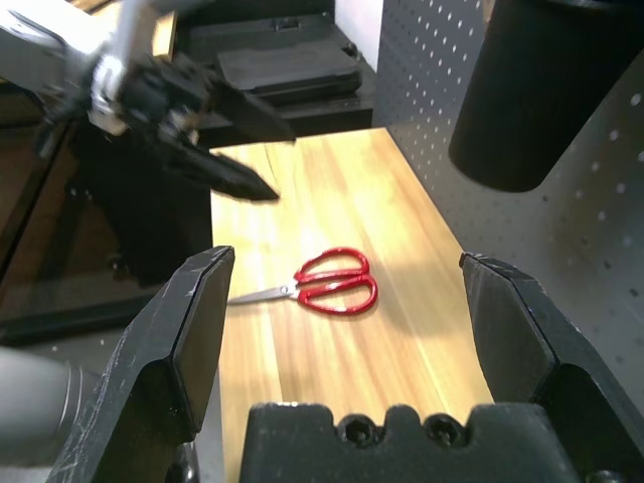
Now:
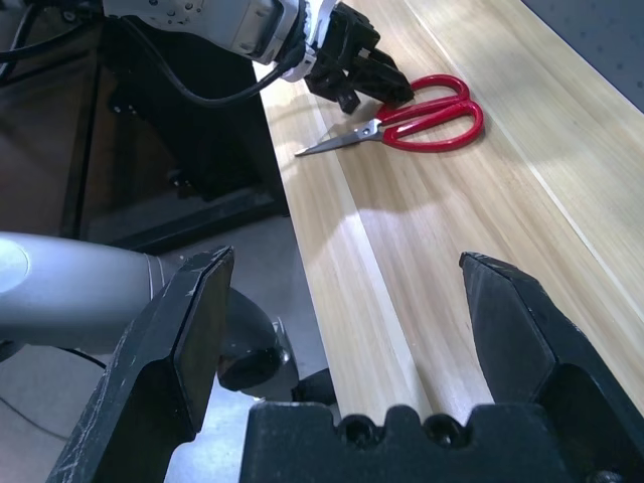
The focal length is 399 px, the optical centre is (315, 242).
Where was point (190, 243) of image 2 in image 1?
[115, 328]
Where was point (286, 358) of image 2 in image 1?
[190, 474]
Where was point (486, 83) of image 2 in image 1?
[394, 260]
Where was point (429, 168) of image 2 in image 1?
[339, 328]
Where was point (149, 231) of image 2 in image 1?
[74, 311]
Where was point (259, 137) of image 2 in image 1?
[206, 242]
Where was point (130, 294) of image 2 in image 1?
[49, 406]
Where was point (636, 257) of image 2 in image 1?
hidden
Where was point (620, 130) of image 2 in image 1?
hidden
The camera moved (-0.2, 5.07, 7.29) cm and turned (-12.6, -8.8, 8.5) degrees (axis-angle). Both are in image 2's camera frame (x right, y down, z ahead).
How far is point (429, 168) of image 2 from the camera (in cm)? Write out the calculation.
Match in image 1: (339, 328)
Lens distortion: small
Corrected for the turn = (339, 328) rotated by (12.6, 8.8, -8.5) degrees = (406, 231)
Shift in y = 231 - 168 = 63 px
Pixels from centre = 231 - 242 = -11 px
Depth = (focal length * move down - pixels from centre * move ahead) / shift = (399 * 5.07 - (-11) * 7.29) / 63 = (2022.93 - (-80.19)) / 63 = 2103.12 / 63 = 33.4 cm
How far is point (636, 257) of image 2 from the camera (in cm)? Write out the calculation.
Match in image 1: hidden, so can't triangulate
Depth by eye ≈ 25.8 cm
